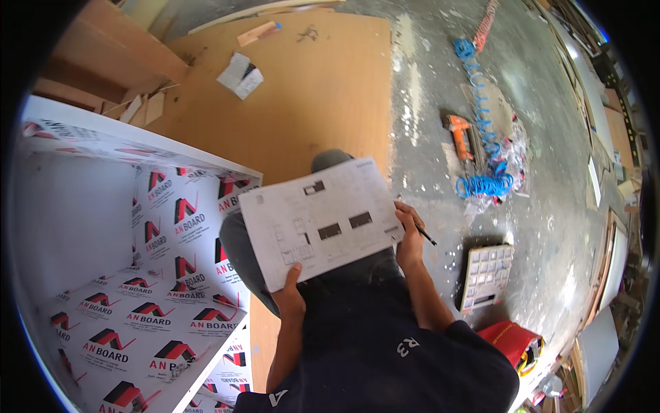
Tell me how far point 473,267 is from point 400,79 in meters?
0.848

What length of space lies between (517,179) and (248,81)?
120.1 cm

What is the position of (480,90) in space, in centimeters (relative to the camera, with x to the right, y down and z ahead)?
(73.6, -63.3, 71.8)

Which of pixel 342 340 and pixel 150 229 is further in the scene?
pixel 150 229

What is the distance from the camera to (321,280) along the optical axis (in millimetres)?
463

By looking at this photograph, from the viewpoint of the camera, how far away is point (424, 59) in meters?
0.715

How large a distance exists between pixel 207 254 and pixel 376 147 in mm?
711

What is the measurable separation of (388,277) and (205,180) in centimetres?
66.2

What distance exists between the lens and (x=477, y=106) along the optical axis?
72.1cm

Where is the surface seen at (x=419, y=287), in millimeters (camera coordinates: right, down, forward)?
(182, 144, 399)

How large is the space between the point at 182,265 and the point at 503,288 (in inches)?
55.66

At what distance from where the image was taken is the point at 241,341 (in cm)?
70.3

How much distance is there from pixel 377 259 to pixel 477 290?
0.646 meters

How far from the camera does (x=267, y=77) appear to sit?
67.1cm

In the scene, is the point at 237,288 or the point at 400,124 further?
the point at 400,124

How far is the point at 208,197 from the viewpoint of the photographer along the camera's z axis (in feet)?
2.164

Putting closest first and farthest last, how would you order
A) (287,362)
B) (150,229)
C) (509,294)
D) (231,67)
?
1. (287,362)
2. (231,67)
3. (150,229)
4. (509,294)

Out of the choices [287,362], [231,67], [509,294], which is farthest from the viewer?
[509,294]

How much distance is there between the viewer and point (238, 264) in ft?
1.671

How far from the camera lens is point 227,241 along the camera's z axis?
54.4 centimetres

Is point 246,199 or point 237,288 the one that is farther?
point 237,288

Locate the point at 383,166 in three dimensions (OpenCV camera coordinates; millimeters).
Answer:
(181, -181, 714)

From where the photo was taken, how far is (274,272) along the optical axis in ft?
1.300
